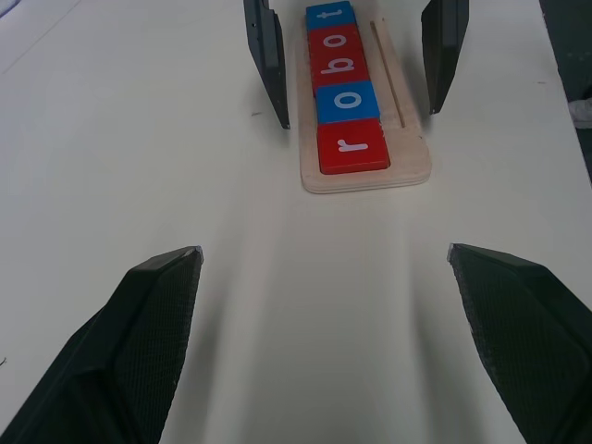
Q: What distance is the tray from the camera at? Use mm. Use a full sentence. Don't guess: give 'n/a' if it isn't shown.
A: Relative to the camera, the tray sits at a depth of 181 mm.
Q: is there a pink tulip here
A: no
